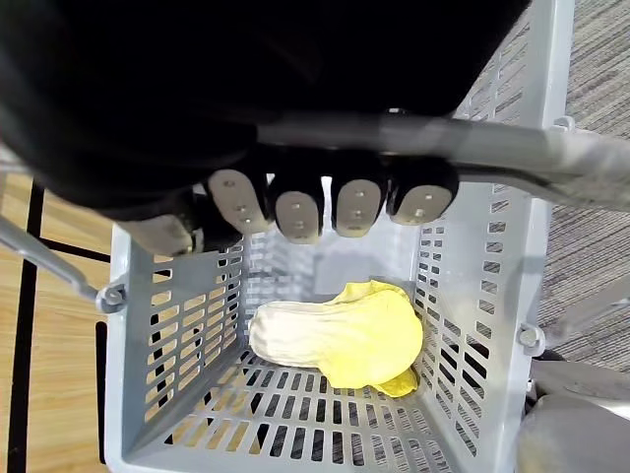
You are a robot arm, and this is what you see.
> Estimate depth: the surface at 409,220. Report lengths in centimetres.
roughly 8.5 cm
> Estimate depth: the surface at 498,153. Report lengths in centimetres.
roughly 6.6 cm
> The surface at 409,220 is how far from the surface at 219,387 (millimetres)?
roughly 249 mm
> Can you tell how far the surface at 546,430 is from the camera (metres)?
roughly 0.119 m
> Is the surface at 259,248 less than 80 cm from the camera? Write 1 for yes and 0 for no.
1
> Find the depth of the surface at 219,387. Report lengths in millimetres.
roughly 266 mm
